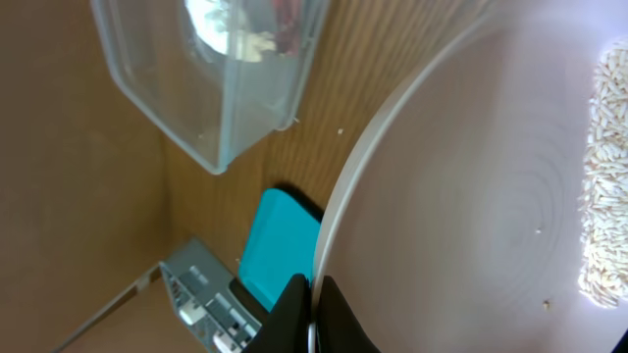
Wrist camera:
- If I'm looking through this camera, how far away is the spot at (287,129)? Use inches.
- Around 14.9 in.
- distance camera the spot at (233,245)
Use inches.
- Looks like 27.4 in.
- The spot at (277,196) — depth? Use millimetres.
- The camera is 461 mm from the spot at (277,196).
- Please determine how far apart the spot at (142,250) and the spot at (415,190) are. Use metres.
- Around 1.007 m, point to point.
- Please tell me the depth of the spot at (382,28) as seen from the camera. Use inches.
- Close to 9.6 in.
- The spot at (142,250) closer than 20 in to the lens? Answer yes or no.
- No.
